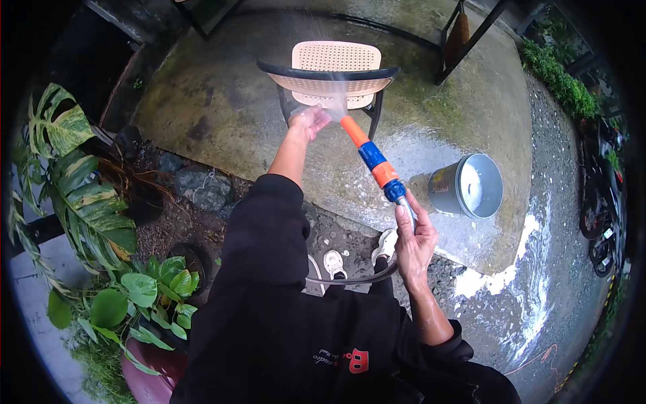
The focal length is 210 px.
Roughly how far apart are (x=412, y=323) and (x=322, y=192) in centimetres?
93.5

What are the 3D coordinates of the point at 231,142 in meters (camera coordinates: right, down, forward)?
(-0.585, -0.439, 1.184)

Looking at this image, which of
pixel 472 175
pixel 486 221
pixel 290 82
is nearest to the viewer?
pixel 290 82

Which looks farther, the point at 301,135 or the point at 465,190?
the point at 465,190

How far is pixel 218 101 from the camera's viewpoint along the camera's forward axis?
1.195 meters

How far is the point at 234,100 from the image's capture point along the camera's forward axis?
3.865 ft

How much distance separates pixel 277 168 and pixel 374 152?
0.487 feet

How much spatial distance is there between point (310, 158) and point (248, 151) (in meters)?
0.394

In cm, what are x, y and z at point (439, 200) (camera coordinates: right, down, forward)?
(66.7, -6.0, 104.7)

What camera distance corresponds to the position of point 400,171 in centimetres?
114.0

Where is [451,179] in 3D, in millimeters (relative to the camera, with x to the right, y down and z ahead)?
(616, -150, 842)

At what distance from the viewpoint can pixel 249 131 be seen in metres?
1.171

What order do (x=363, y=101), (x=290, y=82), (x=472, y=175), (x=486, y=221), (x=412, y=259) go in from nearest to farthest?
(x=412, y=259) → (x=290, y=82) → (x=363, y=101) → (x=472, y=175) → (x=486, y=221)

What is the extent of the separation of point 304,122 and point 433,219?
1081mm

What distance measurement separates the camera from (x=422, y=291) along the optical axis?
260 mm

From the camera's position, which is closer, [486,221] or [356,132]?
[356,132]

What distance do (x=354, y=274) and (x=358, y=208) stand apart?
16.38 inches

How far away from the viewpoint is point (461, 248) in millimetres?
1128

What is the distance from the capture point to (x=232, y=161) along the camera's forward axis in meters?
1.194

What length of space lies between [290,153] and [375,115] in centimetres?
53.0

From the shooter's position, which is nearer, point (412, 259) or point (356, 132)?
point (412, 259)

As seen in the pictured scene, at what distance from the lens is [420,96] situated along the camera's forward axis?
1107 millimetres

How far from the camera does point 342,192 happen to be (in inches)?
45.24
